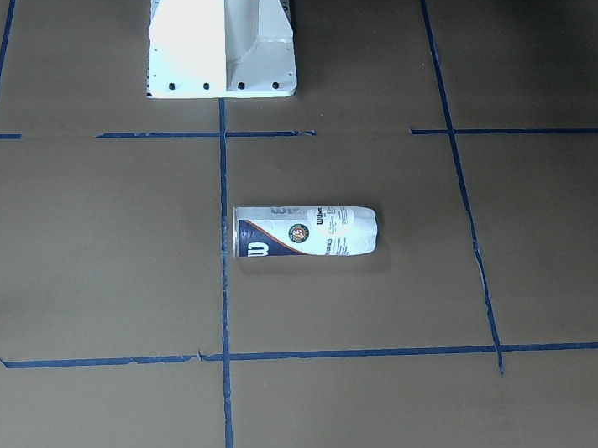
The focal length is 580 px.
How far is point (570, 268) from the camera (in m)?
0.92
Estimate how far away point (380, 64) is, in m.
1.07
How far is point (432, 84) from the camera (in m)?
1.06
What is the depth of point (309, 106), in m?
1.02
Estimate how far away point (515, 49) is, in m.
1.11
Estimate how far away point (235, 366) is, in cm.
82.4
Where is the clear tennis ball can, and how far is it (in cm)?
(258, 231), 84.2 cm
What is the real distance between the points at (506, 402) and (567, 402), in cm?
9.0
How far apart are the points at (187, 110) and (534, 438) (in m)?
0.76
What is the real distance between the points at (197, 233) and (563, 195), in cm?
61.3
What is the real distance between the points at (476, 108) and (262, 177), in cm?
42.2
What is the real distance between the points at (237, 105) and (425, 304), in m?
0.48
